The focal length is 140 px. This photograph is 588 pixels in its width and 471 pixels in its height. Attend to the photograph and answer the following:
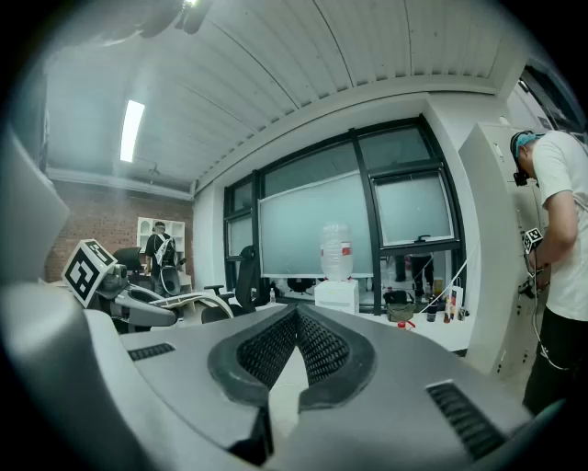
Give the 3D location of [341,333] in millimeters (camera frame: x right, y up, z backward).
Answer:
(23, -50, -61)

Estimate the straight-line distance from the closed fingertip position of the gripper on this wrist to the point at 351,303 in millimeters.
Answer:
967

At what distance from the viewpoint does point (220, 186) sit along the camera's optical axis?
8.702 ft

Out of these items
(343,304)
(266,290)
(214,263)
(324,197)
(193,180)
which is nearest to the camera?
(343,304)

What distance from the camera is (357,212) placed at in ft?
4.868

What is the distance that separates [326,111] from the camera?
1316 mm

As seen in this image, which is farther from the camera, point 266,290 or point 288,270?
point 266,290

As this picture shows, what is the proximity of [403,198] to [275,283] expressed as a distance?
2064 millimetres

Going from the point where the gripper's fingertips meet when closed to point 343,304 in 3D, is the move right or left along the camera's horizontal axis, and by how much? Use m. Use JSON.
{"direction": "right", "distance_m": 0.344}

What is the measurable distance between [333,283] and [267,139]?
6.594 feet

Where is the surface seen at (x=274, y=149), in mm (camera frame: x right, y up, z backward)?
(-328, 1276, -1846)

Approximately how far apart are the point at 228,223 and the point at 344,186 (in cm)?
227.2

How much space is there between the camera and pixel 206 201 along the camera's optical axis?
265.3cm

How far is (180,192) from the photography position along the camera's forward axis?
8.278 feet

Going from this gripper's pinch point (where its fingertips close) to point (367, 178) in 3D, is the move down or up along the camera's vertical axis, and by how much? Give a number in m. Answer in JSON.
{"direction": "up", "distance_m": 0.695}

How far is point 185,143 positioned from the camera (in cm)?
165.1

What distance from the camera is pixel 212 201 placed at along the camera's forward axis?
8.180 feet

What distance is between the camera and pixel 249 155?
77.96 inches

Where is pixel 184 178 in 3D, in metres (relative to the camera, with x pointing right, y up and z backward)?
(-2.556, 1.313, -2.515)

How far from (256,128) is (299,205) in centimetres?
135.3

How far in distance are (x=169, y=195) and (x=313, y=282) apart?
348.2cm

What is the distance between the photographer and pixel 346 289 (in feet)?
2.985

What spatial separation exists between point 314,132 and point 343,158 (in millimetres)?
510

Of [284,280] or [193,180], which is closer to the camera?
[284,280]

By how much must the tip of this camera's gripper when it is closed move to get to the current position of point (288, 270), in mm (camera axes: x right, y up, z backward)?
(-97, -443, -1798)

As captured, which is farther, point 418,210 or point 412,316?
point 418,210

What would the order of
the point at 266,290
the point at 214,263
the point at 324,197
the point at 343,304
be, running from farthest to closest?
the point at 214,263
the point at 266,290
the point at 324,197
the point at 343,304
